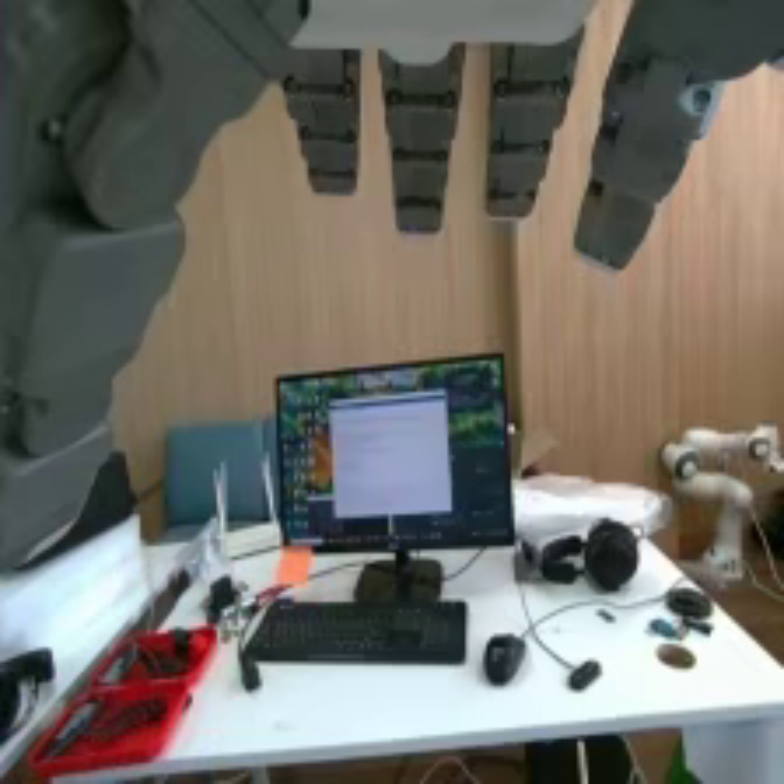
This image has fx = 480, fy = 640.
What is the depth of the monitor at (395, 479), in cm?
113.0
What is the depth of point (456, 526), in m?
1.079
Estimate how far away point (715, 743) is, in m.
0.770
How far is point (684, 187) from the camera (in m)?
2.533
